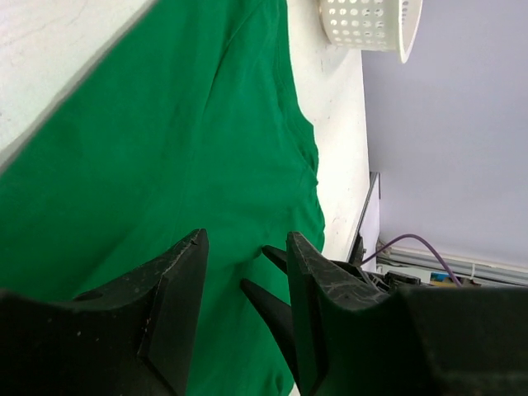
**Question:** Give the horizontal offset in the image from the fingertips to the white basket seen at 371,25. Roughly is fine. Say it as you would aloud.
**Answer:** right by twelve centimetres

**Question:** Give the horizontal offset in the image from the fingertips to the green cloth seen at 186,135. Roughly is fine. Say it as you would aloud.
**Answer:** left by three centimetres

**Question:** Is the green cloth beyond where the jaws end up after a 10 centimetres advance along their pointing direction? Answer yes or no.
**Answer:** no

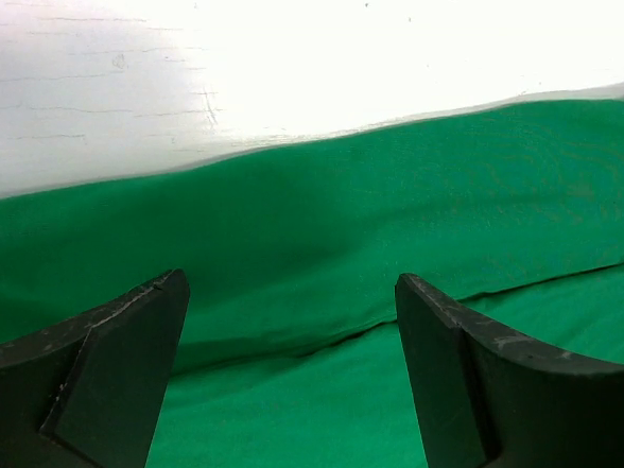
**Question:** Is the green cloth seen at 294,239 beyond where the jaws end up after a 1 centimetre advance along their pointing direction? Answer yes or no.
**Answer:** yes

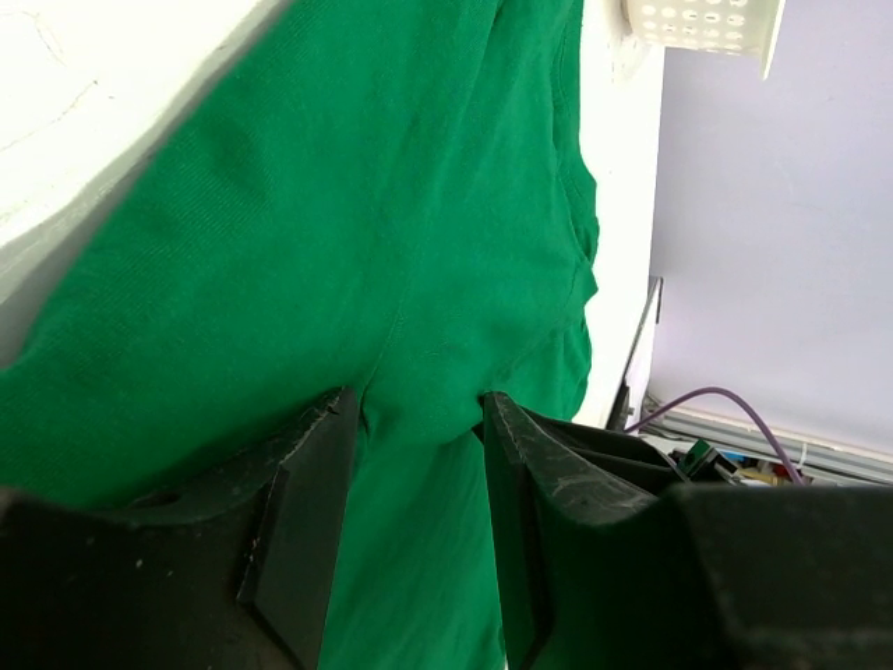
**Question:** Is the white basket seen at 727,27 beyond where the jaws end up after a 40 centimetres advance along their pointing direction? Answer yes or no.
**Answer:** no

